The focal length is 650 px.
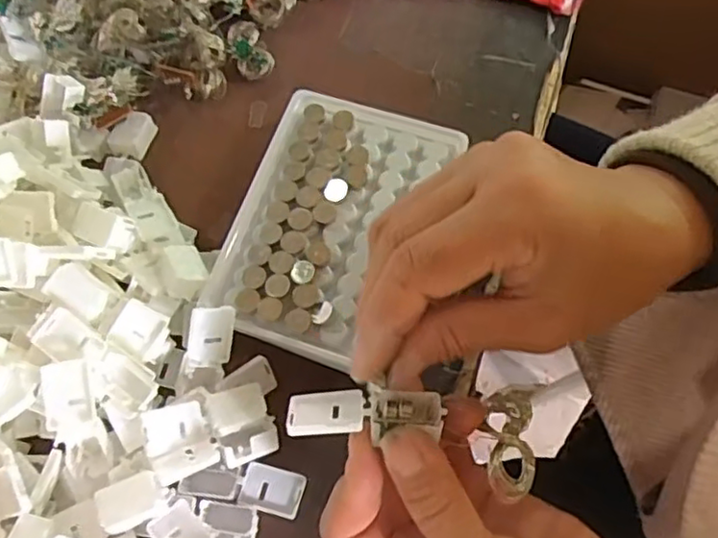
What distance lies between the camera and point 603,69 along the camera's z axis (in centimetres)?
109.8

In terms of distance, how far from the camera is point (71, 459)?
0.284 metres

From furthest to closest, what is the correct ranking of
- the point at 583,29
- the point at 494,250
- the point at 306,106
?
1. the point at 583,29
2. the point at 306,106
3. the point at 494,250

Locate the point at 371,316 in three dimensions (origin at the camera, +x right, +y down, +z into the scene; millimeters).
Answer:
(4, 16, 213)

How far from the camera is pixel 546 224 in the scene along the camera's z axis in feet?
0.655

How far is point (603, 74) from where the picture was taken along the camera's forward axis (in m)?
1.104

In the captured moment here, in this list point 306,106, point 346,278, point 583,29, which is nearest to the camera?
point 346,278

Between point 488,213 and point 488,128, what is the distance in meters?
0.186

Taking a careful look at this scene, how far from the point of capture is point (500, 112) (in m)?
0.371

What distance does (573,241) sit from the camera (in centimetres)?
20.7

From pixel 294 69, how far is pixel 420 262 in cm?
22.4

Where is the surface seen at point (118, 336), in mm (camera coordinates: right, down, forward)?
(-108, 30, 292)

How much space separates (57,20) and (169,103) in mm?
73

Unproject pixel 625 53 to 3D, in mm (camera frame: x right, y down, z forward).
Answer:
(434, -351, 1065)

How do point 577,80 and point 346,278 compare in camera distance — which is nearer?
point 346,278

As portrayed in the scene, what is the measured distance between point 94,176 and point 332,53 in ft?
0.503

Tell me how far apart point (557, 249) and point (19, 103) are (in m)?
0.307

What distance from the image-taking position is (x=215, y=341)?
0.296 meters

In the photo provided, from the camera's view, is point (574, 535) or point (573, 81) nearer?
point (574, 535)

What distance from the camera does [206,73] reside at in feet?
1.243

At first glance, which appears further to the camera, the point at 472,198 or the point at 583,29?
the point at 583,29

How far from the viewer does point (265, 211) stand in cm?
31.9

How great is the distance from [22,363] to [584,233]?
0.233m
